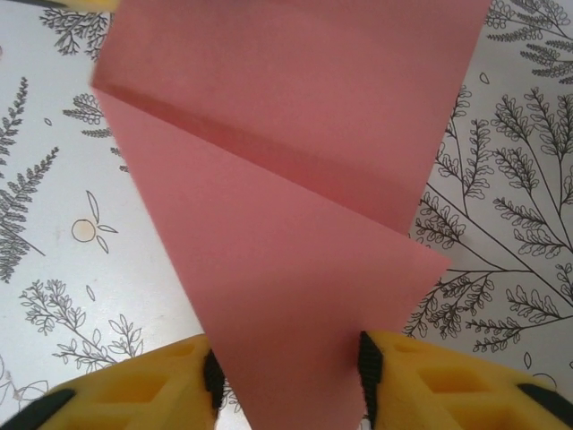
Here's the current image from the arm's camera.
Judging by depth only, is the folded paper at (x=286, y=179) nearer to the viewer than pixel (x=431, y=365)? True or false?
False
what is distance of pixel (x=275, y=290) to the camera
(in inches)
3.8 in
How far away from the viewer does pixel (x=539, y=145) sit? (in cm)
11.5 cm
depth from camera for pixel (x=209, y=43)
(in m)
0.113 m
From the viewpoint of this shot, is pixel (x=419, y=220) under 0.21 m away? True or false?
True
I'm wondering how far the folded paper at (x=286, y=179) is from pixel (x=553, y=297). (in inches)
3.7 in
